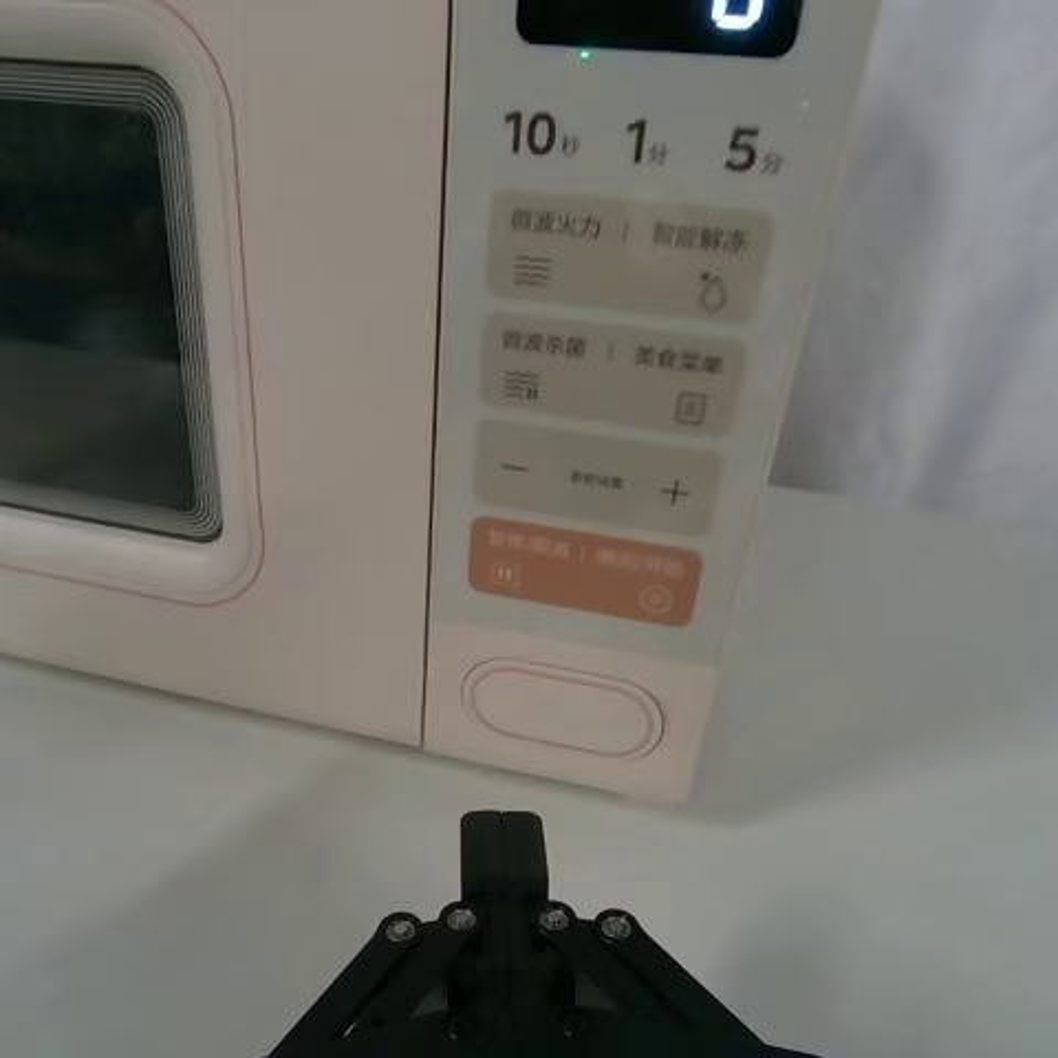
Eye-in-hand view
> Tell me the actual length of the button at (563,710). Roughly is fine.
Around 6 cm
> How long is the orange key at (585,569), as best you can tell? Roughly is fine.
Around 6 cm
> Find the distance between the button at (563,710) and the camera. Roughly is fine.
Around 25 cm
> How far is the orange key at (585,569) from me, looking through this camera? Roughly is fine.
Around 22 cm
